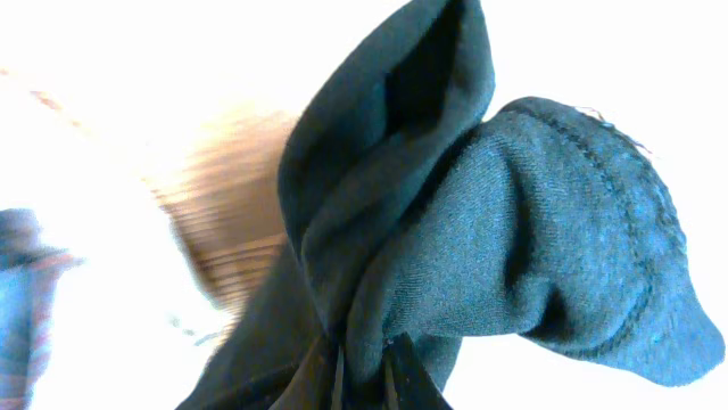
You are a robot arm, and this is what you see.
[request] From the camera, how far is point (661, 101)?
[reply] The distance between the lens and point (661, 101) is 9.9 in.
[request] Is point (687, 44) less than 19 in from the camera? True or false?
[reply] true
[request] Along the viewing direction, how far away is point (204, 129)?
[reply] The camera's distance to point (204, 129) comes out to 9.8 in.
